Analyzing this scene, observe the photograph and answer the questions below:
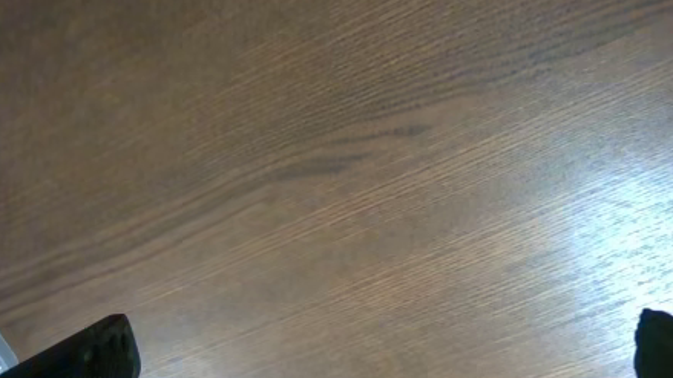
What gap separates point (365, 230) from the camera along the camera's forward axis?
0.30m

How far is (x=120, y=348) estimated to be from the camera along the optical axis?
98 mm

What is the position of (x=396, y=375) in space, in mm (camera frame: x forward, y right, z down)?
(331, 40, 122)

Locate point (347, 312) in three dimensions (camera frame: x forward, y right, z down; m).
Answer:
(0.320, 0.008, 0.078)

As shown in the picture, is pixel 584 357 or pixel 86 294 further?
pixel 86 294

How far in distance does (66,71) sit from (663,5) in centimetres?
33.1

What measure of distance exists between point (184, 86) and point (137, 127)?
0.128 ft

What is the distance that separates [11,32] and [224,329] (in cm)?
21.6

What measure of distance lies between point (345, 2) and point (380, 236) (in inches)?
5.37

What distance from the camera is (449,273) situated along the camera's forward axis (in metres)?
0.30

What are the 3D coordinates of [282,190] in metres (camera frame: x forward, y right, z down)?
(0.299, -0.031, 0.001)

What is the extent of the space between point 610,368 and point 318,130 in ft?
0.79

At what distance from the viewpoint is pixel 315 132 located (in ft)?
0.94

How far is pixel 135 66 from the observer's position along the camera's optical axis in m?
0.29

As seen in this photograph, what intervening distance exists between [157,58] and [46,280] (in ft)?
0.55

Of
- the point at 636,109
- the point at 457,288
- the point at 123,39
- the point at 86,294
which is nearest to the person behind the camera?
the point at 636,109

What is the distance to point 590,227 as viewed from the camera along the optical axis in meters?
0.28

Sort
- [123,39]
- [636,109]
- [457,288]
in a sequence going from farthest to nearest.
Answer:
[457,288] > [123,39] > [636,109]

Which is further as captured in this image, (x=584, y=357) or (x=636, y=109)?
(x=584, y=357)

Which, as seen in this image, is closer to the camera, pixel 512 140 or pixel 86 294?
pixel 512 140

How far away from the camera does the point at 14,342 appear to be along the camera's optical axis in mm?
355

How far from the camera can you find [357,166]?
28.9 cm

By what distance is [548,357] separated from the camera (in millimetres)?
314
